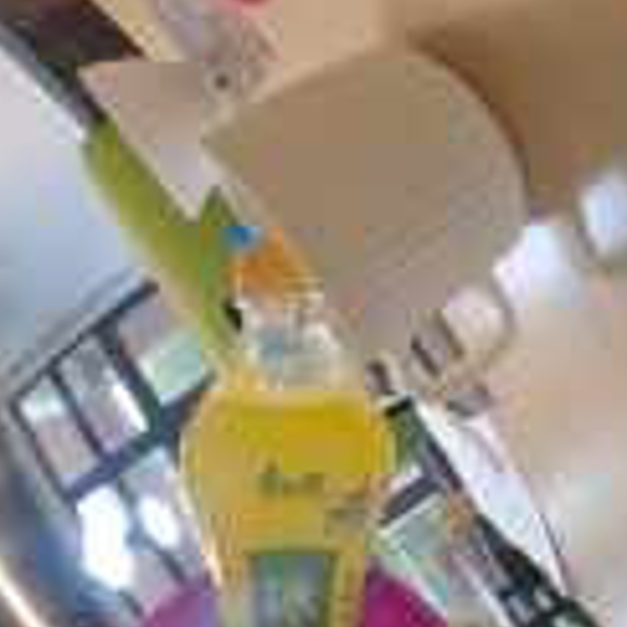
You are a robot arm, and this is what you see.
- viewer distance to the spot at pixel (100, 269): 278.4 cm
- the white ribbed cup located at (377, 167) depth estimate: 9.7 cm
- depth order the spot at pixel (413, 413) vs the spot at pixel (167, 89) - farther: the spot at pixel (413, 413)
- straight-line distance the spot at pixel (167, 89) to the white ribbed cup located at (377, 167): 33.3 cm
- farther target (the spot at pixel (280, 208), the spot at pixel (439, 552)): the spot at pixel (439, 552)
